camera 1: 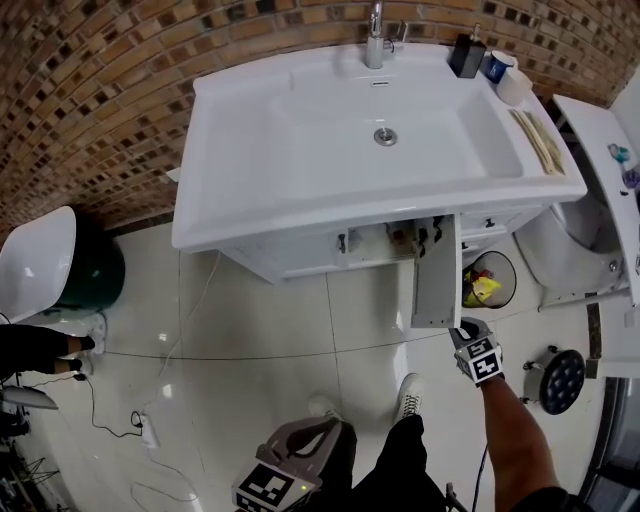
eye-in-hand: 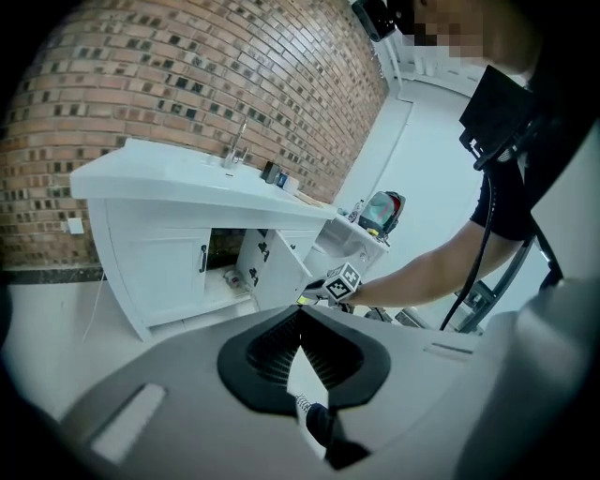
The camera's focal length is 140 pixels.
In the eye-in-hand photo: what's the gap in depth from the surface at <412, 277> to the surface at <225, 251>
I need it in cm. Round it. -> Roughly 67 cm
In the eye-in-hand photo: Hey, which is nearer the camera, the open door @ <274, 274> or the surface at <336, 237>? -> The open door @ <274, 274>
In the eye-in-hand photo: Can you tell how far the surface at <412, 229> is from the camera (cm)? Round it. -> Roughly 124 cm
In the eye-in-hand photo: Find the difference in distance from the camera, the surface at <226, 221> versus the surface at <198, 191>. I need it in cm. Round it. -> Roughly 14 cm
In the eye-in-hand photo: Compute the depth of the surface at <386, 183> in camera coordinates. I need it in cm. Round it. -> Roughly 135 cm
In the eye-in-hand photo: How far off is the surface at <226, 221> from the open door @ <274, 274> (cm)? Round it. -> Roughly 29 cm
